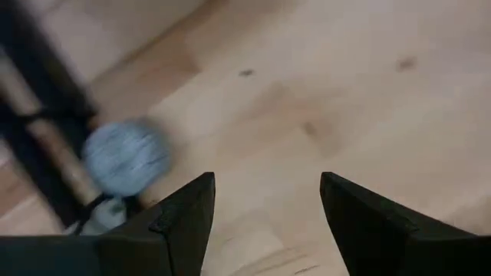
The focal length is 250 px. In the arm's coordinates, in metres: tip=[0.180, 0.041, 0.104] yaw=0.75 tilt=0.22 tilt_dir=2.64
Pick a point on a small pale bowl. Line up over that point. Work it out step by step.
Small pale bowl: pixel (125, 156)
Going straight down, the gripper lands at: (268, 144)
Gap right in the image ≈ -0.113 m
Gap up in the image ≈ -0.004 m
Image right, in the arm's axes = (cos(yaw), sin(yaw)) = (cos(0.75), sin(0.75)) = (0.732, 0.682)
Image up, in the arm's axes = (-sin(yaw), cos(yaw)) = (-0.682, 0.732)
Move = gap right × image right + gap up × image up = -0.113 × (0.732, 0.682) + (-0.004) × (-0.682, 0.732) = (-0.080, -0.080) m
Goal = tip + move = (0.180, 0.041) + (-0.080, -0.080) = (0.100, -0.039) m
Distance to move = √((-0.080)² + (-0.080)²) = 0.113 m
Already lined up (within 0.02 m)? 0.113 ≥ 0.02, so no
